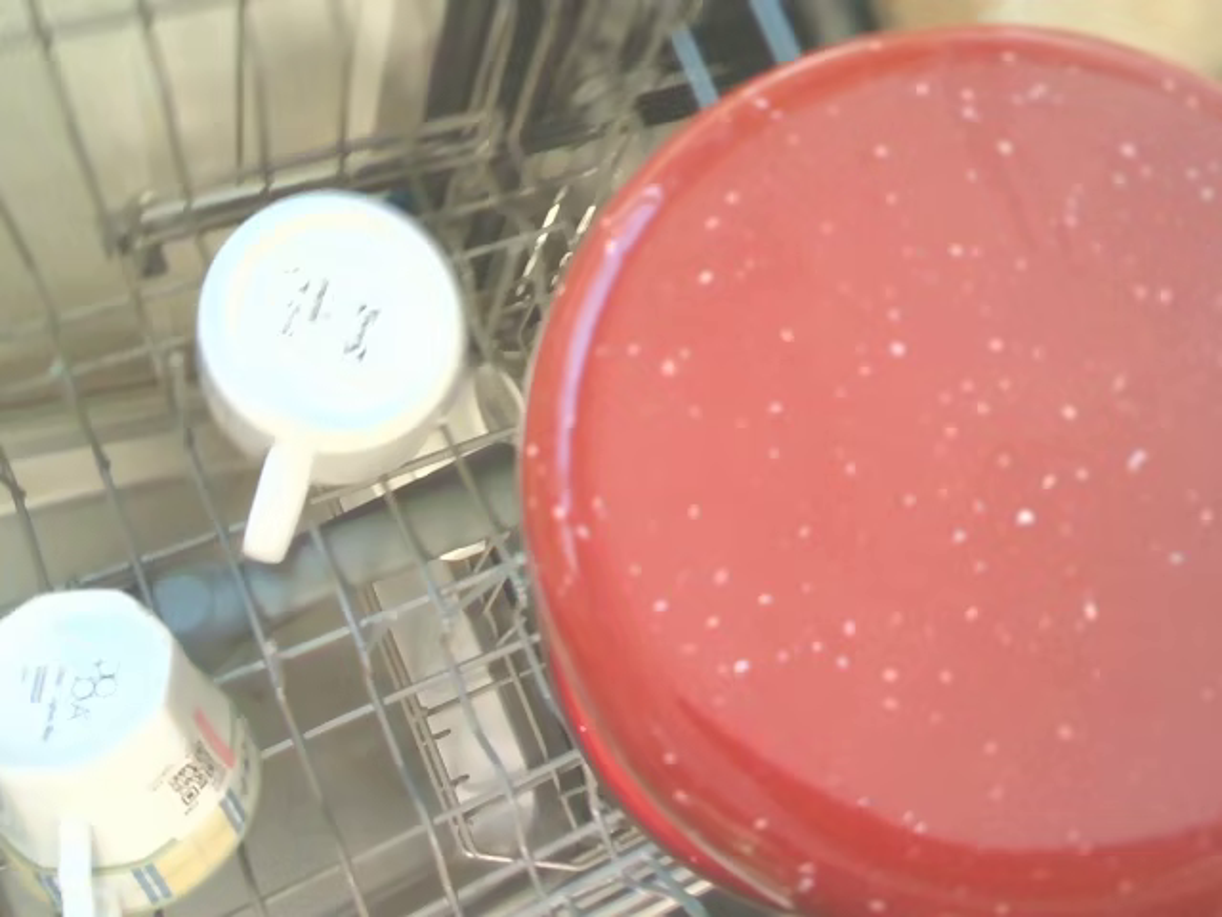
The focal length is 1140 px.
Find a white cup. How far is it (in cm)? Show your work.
Pixel: (333, 333)
Edges: (296, 198), (366, 478)
Apparent size = sqrt((366 - 296)^2 + (478 - 198)^2) = 289 px
Actual size ≈ 10.3 cm
Depth = focal length * actual size / apparent size = 1140 * 10.3 / 289 = 40.6 cm
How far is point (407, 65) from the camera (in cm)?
50.9
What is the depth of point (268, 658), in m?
0.427
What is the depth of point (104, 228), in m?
0.492
